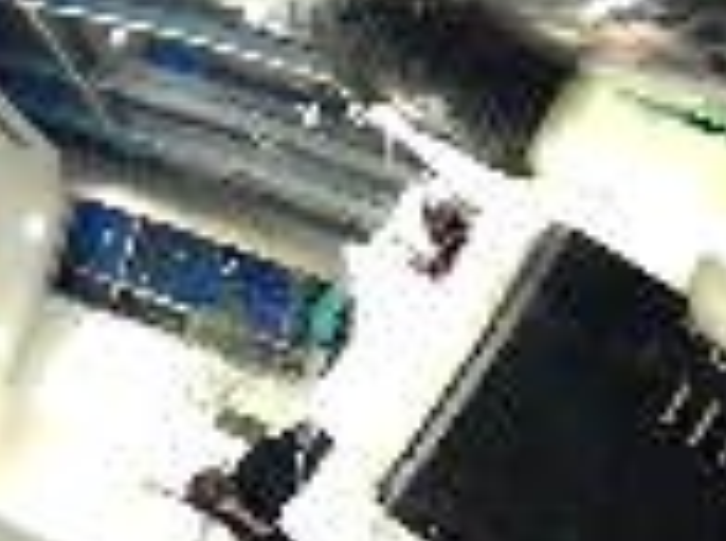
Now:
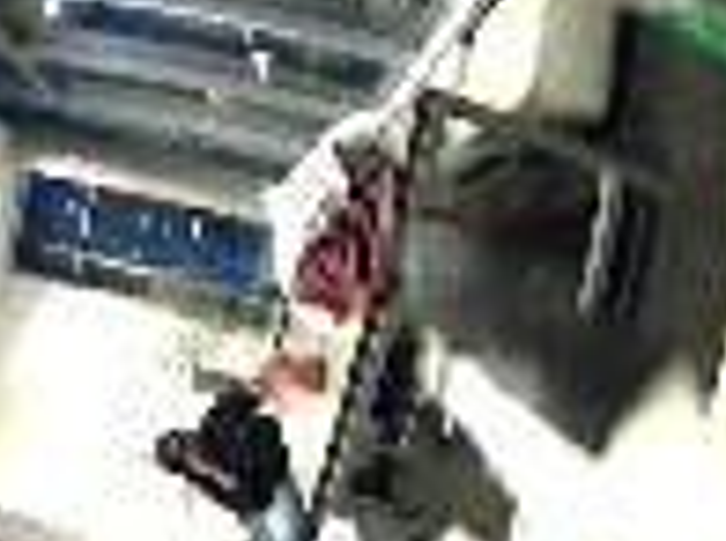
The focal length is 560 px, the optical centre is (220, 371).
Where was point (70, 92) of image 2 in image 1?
[129, 123]
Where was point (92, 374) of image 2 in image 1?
[122, 404]
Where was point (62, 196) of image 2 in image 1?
[106, 224]
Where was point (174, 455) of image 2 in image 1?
[205, 495]
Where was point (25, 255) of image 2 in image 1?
[65, 279]
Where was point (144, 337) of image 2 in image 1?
[178, 373]
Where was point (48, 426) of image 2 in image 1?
[70, 449]
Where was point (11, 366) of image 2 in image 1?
[39, 387]
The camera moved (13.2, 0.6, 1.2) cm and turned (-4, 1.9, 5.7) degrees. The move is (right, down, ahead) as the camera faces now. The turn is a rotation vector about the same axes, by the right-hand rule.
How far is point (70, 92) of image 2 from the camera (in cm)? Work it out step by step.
Same point in image 1: (129, 123)
Lens distortion: too large to triangulate
Estimated depth ≈ 506.9 cm
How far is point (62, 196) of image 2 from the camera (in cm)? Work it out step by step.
Same point in image 1: (106, 224)
Lens distortion: too large to triangulate
Estimated depth ≈ 699.5 cm
